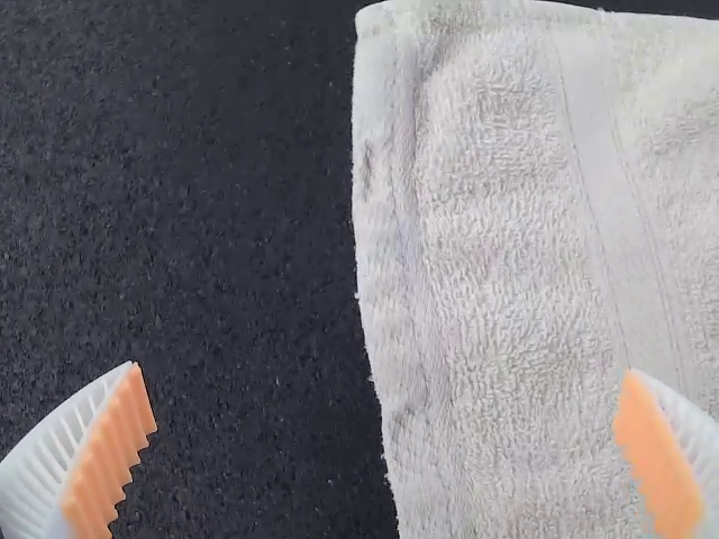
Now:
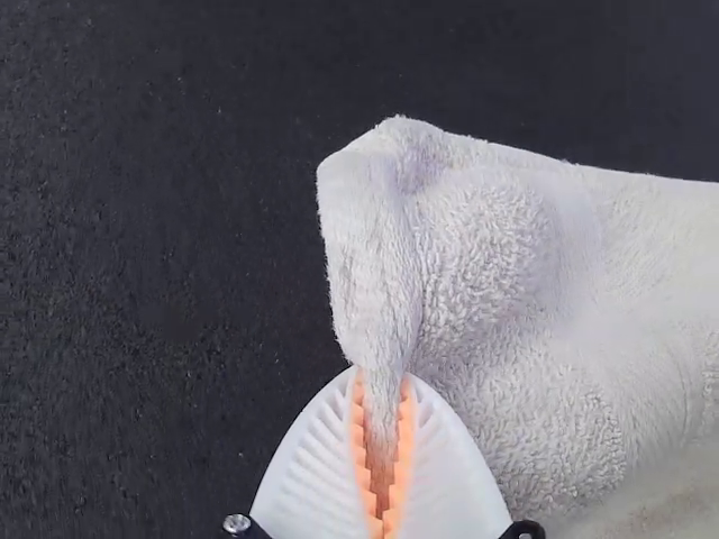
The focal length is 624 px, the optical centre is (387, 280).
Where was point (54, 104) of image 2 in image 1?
[146, 74]
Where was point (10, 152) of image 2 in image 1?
[93, 120]
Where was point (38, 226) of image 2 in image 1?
[118, 200]
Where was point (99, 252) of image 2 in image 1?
[185, 232]
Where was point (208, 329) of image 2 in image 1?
[303, 326]
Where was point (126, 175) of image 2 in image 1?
[222, 151]
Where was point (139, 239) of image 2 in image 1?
[232, 221]
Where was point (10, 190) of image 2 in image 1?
[90, 160]
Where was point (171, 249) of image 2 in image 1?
[268, 235]
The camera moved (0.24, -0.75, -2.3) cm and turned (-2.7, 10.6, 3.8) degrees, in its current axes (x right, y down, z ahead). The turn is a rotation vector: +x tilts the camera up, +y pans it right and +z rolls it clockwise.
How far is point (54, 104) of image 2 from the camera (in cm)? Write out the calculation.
Match in image 1: (146, 74)
Lens distortion: too large to triangulate
Depth by eye ≈ 18.9 cm
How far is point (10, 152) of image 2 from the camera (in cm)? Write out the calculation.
Match in image 1: (93, 120)
Lens distortion: too large to triangulate
Depth by eye ≈ 18.2 cm
